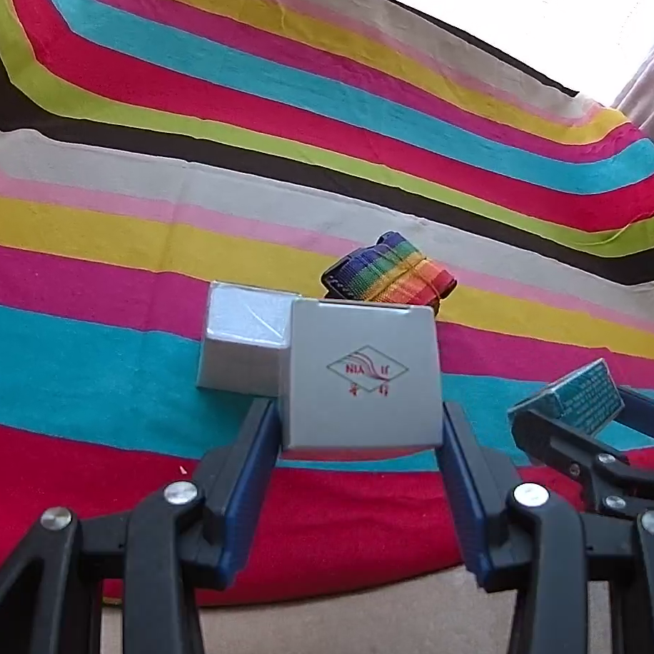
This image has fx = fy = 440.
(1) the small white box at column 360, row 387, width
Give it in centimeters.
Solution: 3.9 cm.
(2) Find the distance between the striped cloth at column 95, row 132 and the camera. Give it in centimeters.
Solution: 28.9 cm.
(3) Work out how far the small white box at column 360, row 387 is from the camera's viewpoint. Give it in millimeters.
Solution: 103 mm.
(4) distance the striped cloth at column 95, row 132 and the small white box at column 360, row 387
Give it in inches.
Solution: 12.6 in.
